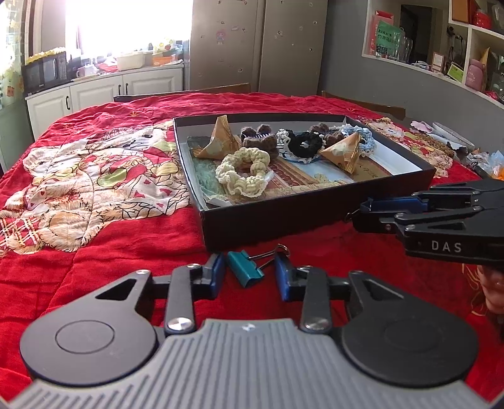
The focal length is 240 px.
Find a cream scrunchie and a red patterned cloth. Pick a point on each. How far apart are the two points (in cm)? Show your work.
Cream scrunchie: at (251, 186), depth ~ 21.2 cm
Red patterned cloth: at (158, 240), depth ~ 17.5 cm
Gap across the image ~ 8.6 cm
Depth gap = 21.2 - 17.5 = 3.7 cm
Straight-line distance = sqrt(gap across the image**2 + depth gap**2) = sqrt(8.6**2 + 3.7**2) = 9.4 cm
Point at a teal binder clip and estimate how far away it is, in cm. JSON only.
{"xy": [242, 264], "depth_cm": 15.4}
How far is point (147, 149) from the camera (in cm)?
30.7
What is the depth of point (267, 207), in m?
0.163
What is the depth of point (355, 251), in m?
0.180
